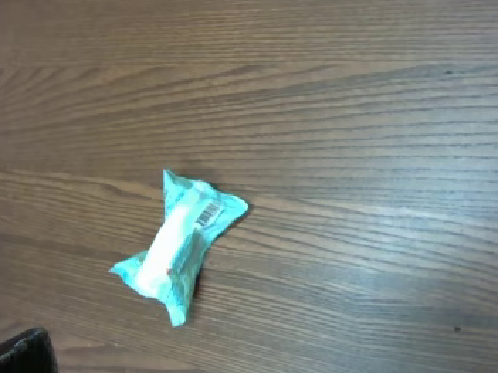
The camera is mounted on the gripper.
Q: To place the barcode at the green packet, would a person move it down or up in the picture?
(A) up
(B) down
A: B
Q: If the gripper were moved 50 cm forward, would its fingertips stop short of the green packet?
(A) No
(B) Yes
A: A
Q: Would moving right or moving left take the gripper away from the barcode?
(A) left
(B) right
A: B
Q: do the fingertips overshoot the barcode when the gripper goes 58 cm forward?
(A) No
(B) Yes
A: B
Q: State whether the green packet appears to the right or left of the fingertips in the image.
(A) left
(B) right
A: A
